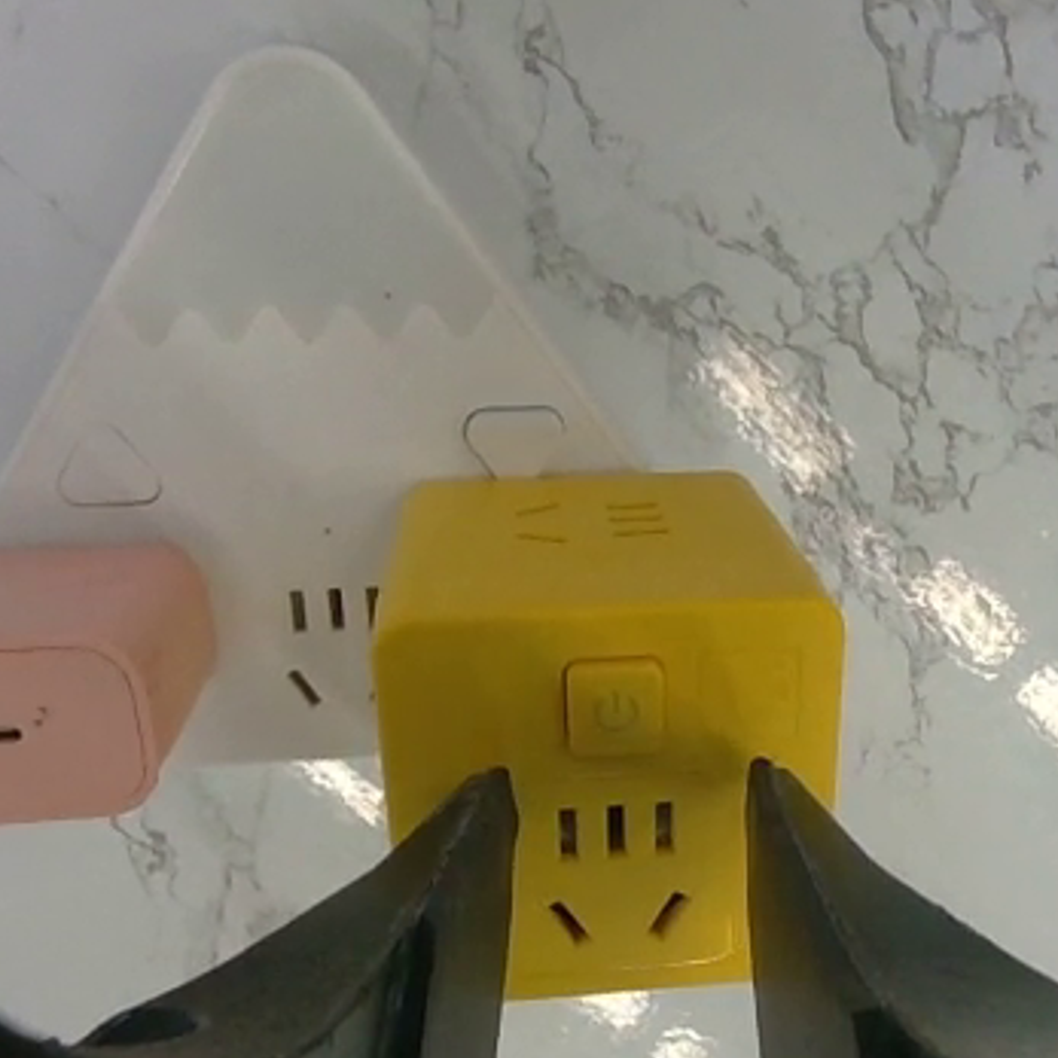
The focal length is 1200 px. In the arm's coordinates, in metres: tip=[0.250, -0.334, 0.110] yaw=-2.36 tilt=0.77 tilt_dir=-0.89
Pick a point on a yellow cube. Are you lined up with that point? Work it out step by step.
Yellow cube: pixel (608, 708)
Going straight down, the gripper lands at: (624, 793)
Error right in the image: about -0.003 m
Error up in the image: about 0.011 m
Image right, in the arm's axes = (cos(yaw), sin(yaw)) = (cos(-2.36), sin(-2.36)) = (-0.710, -0.704)
Image up, in the arm's axes = (-sin(yaw), cos(yaw)) = (0.704, -0.710)
Move = error right * image right + error up * image up = -0.003 * (-0.710, -0.704) + 0.011 * (0.704, -0.710) = (0.010, -0.006) m
New position = tip + move = (0.250, -0.334) + (0.010, -0.006) = (0.260, -0.340) m
Distance to move = sqrt(0.010^2 + (-0.006)^2) = 0.012 m
Lined up (within 0.02 m)? 0.012 < 0.02, so yes
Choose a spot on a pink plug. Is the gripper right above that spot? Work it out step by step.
Pink plug: pixel (13, 724)
Going straight down, the gripper lands at: (624, 793)
Error right in the image: about -0.081 m
Error up in the image: about 0.008 m
Image right, in the arm's axes = (cos(yaw), sin(yaw)) = (cos(-2.36), sin(-2.36)) = (-0.710, -0.704)
Image up, in the arm's axes = (-sin(yaw), cos(yaw)) = (0.704, -0.710)
Move = error right * image right + error up * image up = -0.081 * (-0.710, -0.704) + 0.008 * (0.704, -0.710) = (0.063, 0.051) m
New position = tip + move = (0.250, -0.334) + (0.063, 0.051) = (0.313, -0.283) m
Distance to move = sqrt(0.063^2 + 0.051^2) = 0.081 m
Lined up (within 0.02 m)? 0.081 >= 0.02, so no
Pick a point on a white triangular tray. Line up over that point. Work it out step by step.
White triangular tray: pixel (257, 251)
Going straight down, the gripper lands at: (624, 793)
Error right in the image: about -0.052 m
Error up in the image: about 0.075 m
Image right, in the arm's axes = (cos(yaw), sin(yaw)) = (cos(-2.36), sin(-2.36)) = (-0.710, -0.704)
Image up, in the arm's axes = (-sin(yaw), cos(yaw)) = (0.704, -0.710)
Move = error right * image right + error up * image up = -0.052 * (-0.710, -0.704) + 0.075 * (0.704, -0.710) = (0.090, -0.017) m
New position = tip + move = (0.250, -0.334) + (0.090, -0.017) = (0.340, -0.351) m
Distance to move = sqrt(0.090^2 + (-0.017)^2) = 0.092 m
Lined up before the move (within 0.02 m)? 0.092 >= 0.02, so no
